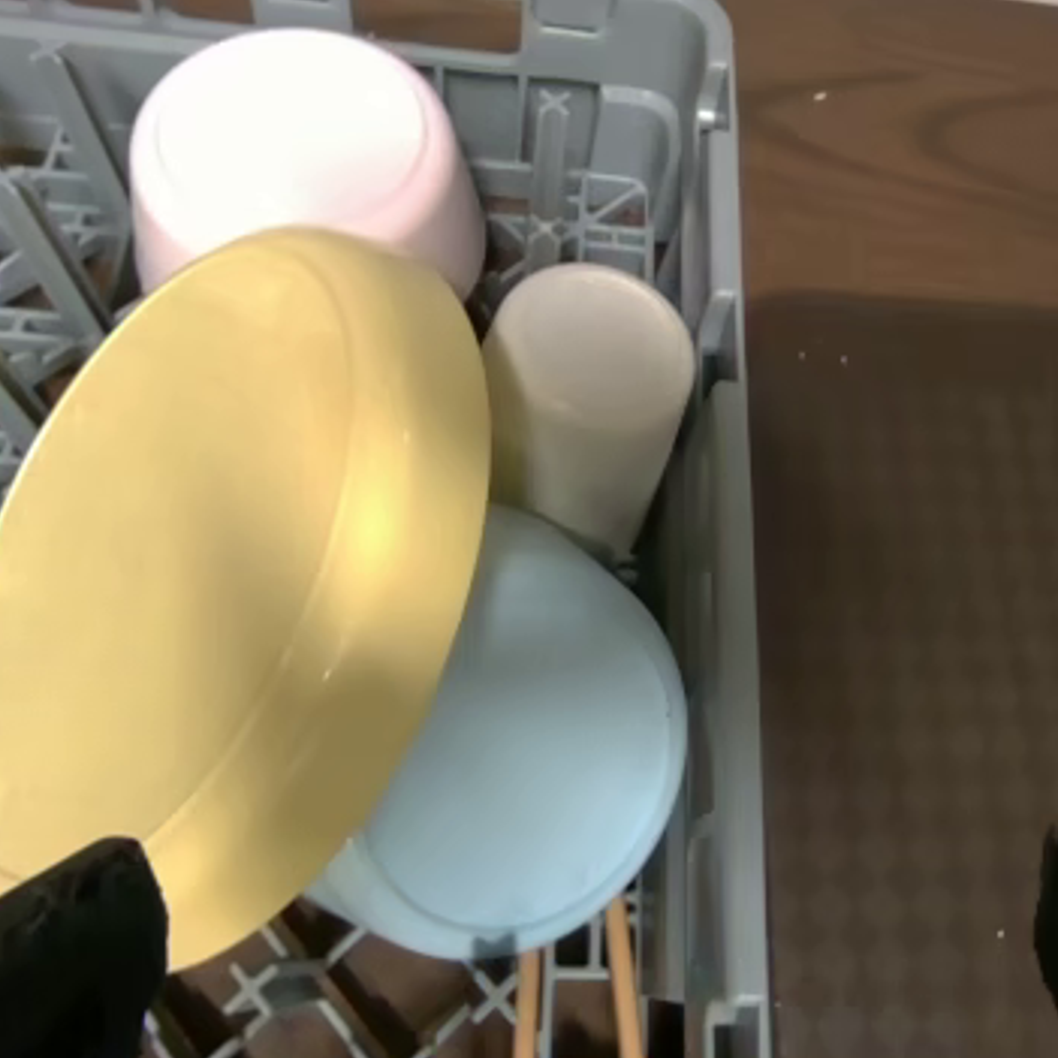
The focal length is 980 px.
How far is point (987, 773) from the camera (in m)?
0.34
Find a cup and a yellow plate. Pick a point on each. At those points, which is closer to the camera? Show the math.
Cup: pixel (290, 128), depth: about 29.5 cm
Yellow plate: pixel (224, 580), depth: about 19.4 cm
Compare the depths: 19.4 < 29.5
Closer: yellow plate
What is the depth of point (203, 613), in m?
0.20
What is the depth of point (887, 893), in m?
0.32
